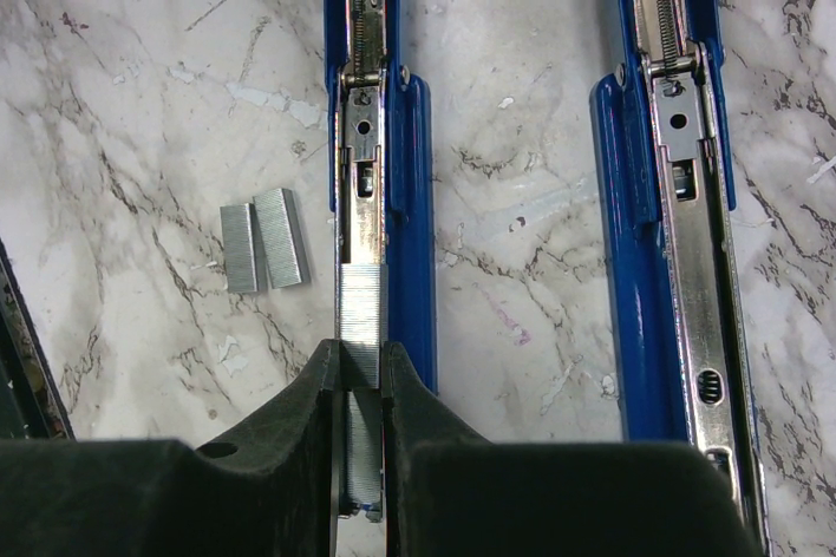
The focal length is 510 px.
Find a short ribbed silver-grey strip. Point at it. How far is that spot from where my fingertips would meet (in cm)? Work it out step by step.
Where the fingertips would meet: pixel (367, 351), depth ≈ 14.9 cm
Short ribbed silver-grey strip: pixel (241, 238), depth ≈ 18.9 cm
Ahead = object depth − fingertip depth = 18.9 − 14.9 = 4.0 cm
Right of the fingertips ≈ -4.8 cm
Down from the fingertips ≈ -3.6 cm
Distance = √(ahead² + right² + down²) = √(4.0² + (-4.8)² + (-3.6)²) = 7.2 cm
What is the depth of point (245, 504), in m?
0.05
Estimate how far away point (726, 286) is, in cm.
13.3
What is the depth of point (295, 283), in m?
0.18
